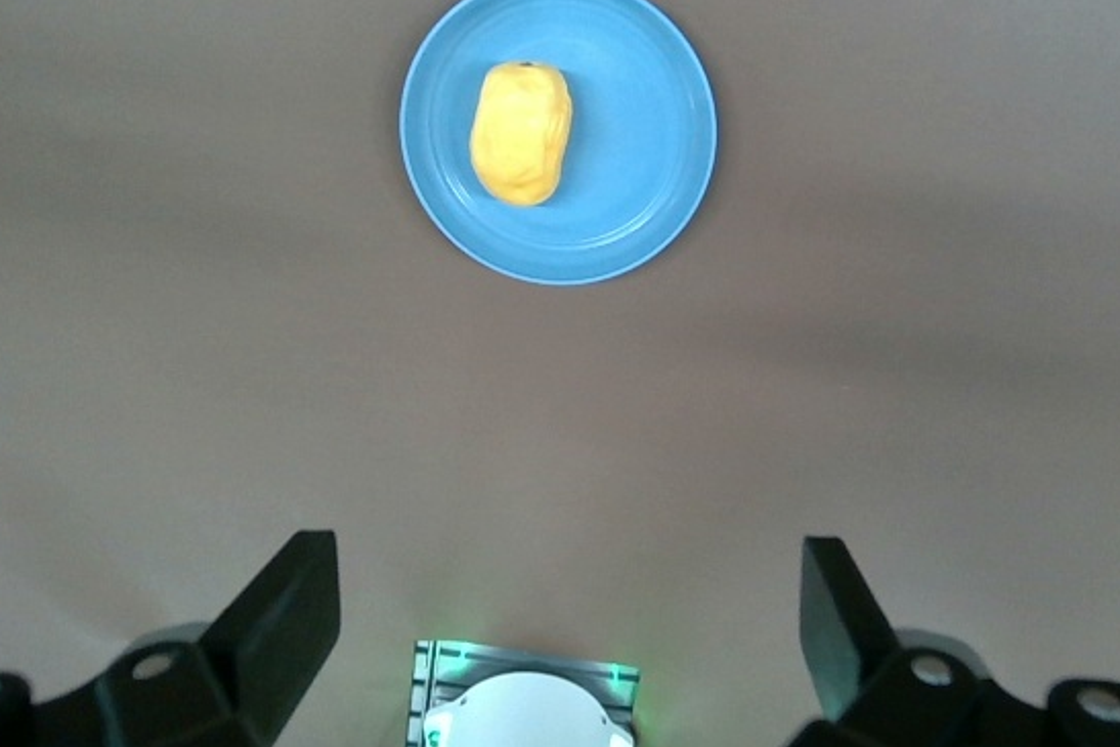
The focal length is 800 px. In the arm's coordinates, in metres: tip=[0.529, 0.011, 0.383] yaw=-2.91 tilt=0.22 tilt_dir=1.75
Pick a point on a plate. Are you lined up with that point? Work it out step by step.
Plate: at (639, 154)
Spot straight below the gripper: (613, 165)
Error right in the image: about 0.017 m
Error up in the image: about 0.007 m
Image right, in the arm's axes = (cos(yaw), sin(yaw)) = (cos(-2.91), sin(-2.91)) = (-0.973, -0.230)
Image up, in the arm's axes = (-sin(yaw), cos(yaw)) = (0.230, -0.973)
Move = error right * image right + error up * image up = 0.017 * (-0.973, -0.230) + 0.007 * (0.230, -0.973) = (-0.015, -0.011) m
Goal = tip + move = (0.529, 0.011) + (-0.015, -0.011) = (0.514, 0.000) m
Length of the move = sqrt((-0.015)^2 + (-0.011)^2) = 0.019 m
Lined up (within 0.02 m)? 0.019 < 0.02, so yes
